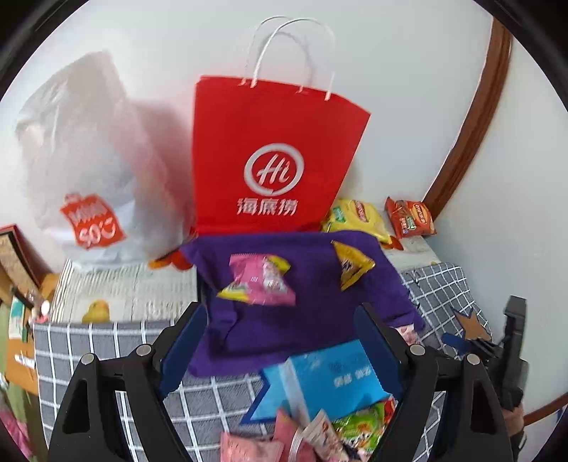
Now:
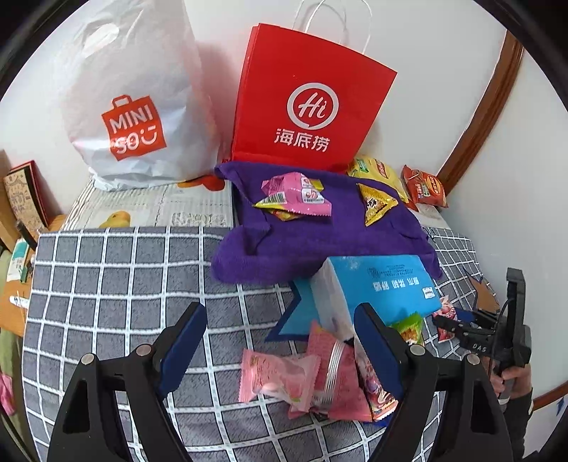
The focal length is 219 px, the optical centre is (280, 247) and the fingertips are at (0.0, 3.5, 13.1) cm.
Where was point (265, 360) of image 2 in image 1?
[238, 444]
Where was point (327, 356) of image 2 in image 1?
[289, 443]
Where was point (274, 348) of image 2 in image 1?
[248, 430]
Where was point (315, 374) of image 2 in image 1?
[277, 457]
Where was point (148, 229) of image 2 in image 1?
[125, 325]
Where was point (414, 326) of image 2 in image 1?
[369, 423]
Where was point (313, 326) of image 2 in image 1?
[278, 416]
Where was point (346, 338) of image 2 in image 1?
[305, 427]
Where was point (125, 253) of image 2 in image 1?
[109, 350]
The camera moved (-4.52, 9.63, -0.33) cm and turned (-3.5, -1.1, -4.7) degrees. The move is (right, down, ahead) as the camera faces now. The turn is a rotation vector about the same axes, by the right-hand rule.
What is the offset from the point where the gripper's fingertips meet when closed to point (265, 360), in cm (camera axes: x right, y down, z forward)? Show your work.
Same point in image 1: (238, 444)
Lens distortion: too large to triangulate
Estimated depth ≈ 17.1 cm
Right of the camera ≈ -1.2 cm
Down from the camera ≈ 9.8 cm
From the fingertips = (right, down, depth) - fingertips = (-1.2, 9.8, 17.1) - (0.0, 3.5, 13.1) = (-1.2, 6.3, 4.0) cm
Would the fingertips close on that exact spot? no
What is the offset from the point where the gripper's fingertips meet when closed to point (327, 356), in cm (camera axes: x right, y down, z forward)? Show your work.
Same point in image 1: (289, 443)
Lens distortion: too large to triangulate
Estimated depth ≈ 17.0 cm
Right of the camera ≈ 4.1 cm
Down from the camera ≈ 9.5 cm
From the fingertips = (right, down, depth) - fingertips = (4.1, 9.5, 17.0) - (0.0, 3.5, 13.1) = (4.1, 6.0, 3.9) cm
Would the fingertips close on that exact spot? no
